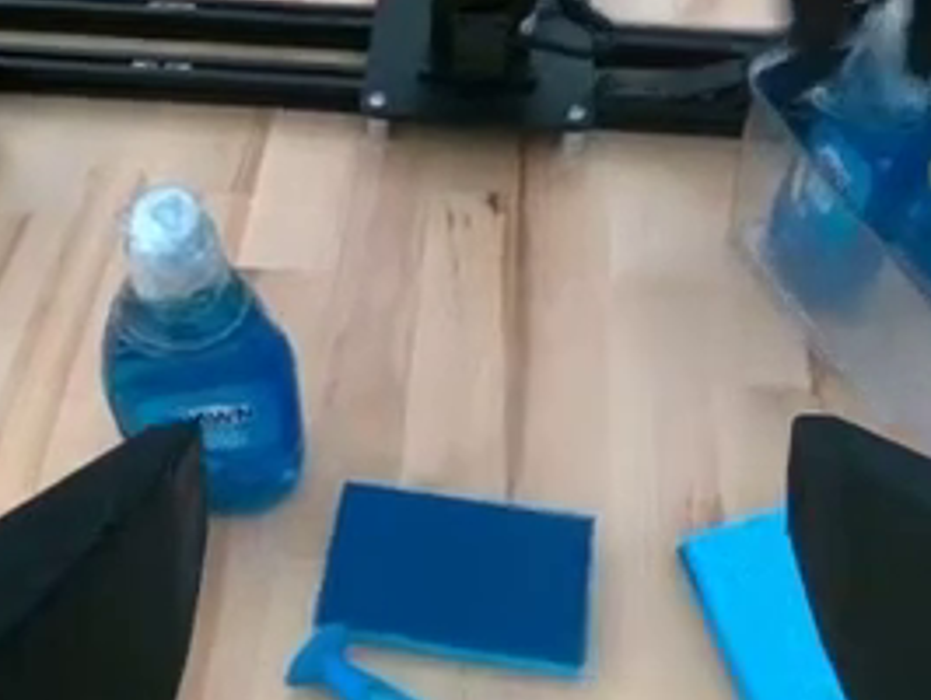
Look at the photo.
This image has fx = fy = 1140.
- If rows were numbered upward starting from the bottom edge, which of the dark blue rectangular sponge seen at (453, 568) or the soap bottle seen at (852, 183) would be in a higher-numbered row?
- The soap bottle.
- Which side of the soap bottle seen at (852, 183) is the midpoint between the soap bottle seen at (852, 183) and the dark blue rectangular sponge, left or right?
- Left.
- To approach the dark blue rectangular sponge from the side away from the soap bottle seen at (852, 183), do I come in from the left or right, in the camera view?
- Left.
